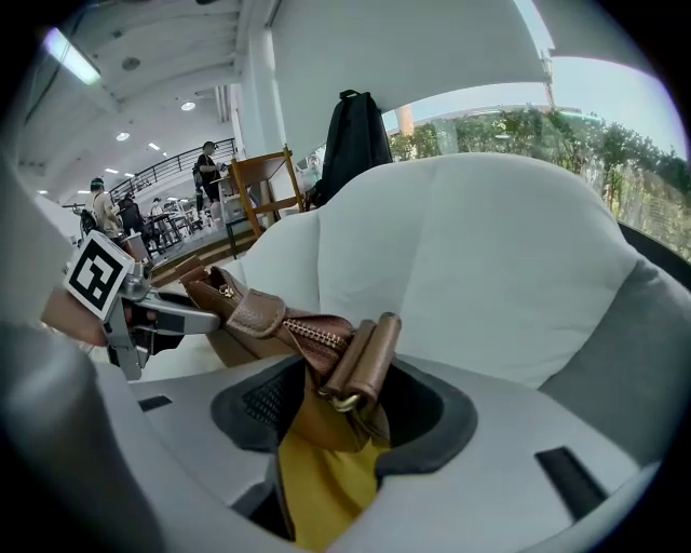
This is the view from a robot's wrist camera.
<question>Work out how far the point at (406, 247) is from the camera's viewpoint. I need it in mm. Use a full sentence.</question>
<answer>In this image, the depth of the point at (406, 247) is roughly 203 millimetres.</answer>
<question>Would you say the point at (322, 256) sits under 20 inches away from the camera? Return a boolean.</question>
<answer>true</answer>
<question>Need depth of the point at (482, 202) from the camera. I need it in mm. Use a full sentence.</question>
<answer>The distance between the lens and the point at (482, 202) is 135 millimetres.</answer>
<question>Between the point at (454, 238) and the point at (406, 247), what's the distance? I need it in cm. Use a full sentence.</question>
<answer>The Euclidean distance from the point at (454, 238) to the point at (406, 247) measures 6.0 centimetres.</answer>
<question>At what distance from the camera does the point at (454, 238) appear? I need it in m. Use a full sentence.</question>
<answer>The camera sees the point at (454, 238) at a depth of 0.159 metres.</answer>
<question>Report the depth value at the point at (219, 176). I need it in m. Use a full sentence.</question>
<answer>From the lens, the point at (219, 176) is about 2.093 metres away.</answer>
